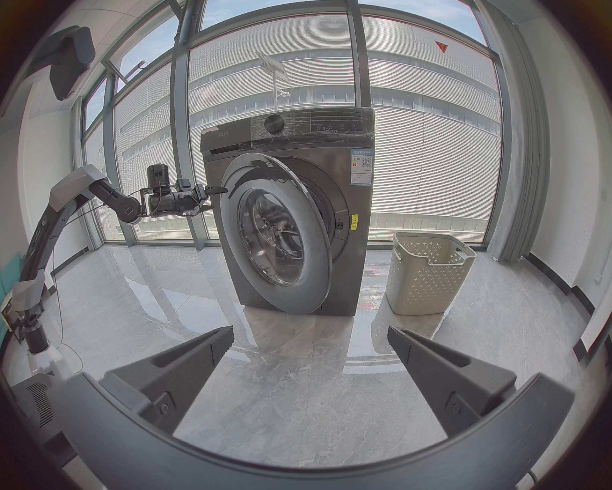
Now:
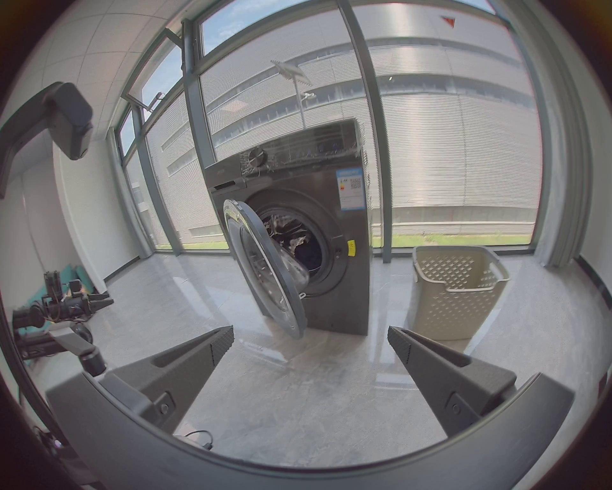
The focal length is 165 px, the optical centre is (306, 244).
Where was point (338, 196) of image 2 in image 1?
[349, 172]
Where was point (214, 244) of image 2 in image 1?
[173, 234]
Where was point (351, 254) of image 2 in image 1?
[353, 228]
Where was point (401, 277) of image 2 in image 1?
[368, 265]
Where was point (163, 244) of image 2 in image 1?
[113, 234]
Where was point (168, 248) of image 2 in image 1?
[120, 238]
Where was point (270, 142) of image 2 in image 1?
[290, 112]
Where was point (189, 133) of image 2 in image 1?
[164, 107]
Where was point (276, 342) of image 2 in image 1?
[260, 331]
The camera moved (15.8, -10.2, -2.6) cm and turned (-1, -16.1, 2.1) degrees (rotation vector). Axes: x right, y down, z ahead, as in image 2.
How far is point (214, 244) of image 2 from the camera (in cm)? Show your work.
Match in image 1: (173, 234)
Lens distortion: too large to triangulate
Depth by eye ≈ 199.2 cm
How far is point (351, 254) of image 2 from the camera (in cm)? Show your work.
Match in image 1: (353, 228)
Lens distortion: small
With the camera's turn undone = (353, 228) rotated by (1, 16.1, -2.1) degrees = (408, 220)
Shift in x = 408 - 351 = 57 px
Pixels from centre = 408 - 306 = 102 px
Depth = (focal length × move right - pixels from centre × move ahead) / shift = (165 × 15.8 - 102 × (-2.6)) / 57 = (2607 - (-265.2)) / 57 = 2872.2 / 57 = 50.4 cm
